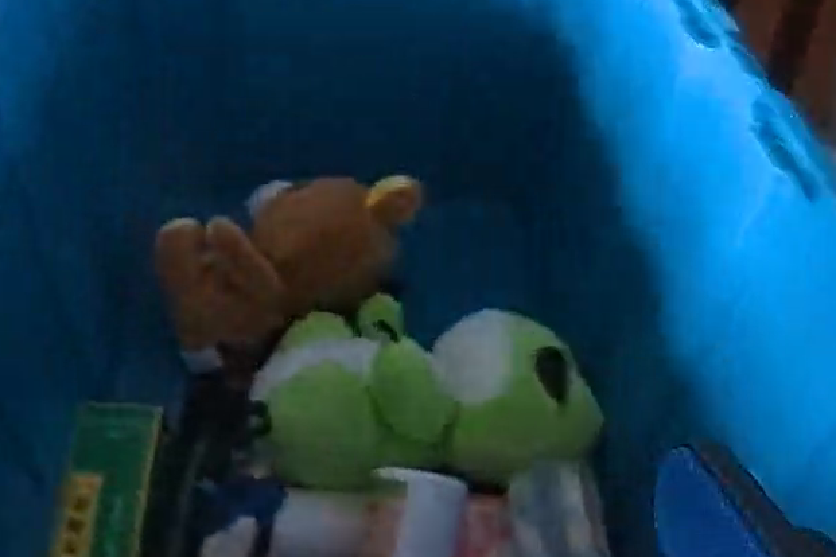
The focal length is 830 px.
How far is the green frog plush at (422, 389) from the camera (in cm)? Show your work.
Physical size ≈ 19.0 cm
Edge pixels: (253, 398), (585, 382)
Apparent size = √((585 − 253)² + (398 − 382)²) = 332 px
Depth = focal length × physical size ÷ apparent size = 830 × 19.0 ÷ 332 = 47.5 cm
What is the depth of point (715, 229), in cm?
35.2
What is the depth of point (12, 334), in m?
0.415
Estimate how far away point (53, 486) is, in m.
0.442
